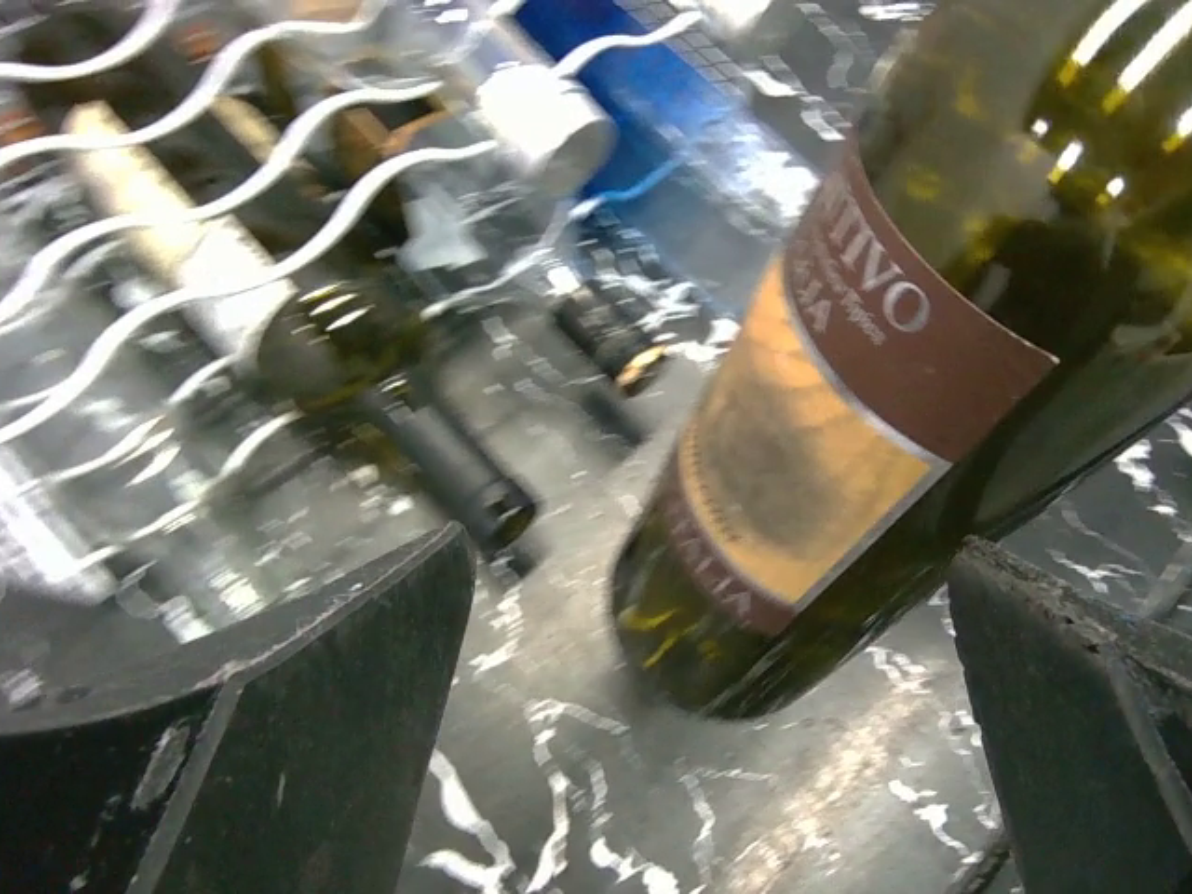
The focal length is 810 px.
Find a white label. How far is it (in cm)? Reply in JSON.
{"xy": [196, 252], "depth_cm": 30.3}
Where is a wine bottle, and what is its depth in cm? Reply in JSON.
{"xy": [1064, 237], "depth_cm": 10.6}
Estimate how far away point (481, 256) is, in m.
0.406
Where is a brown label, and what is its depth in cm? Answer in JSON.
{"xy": [872, 377], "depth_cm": 12.9}
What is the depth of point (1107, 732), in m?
0.088
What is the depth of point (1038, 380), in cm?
11.8
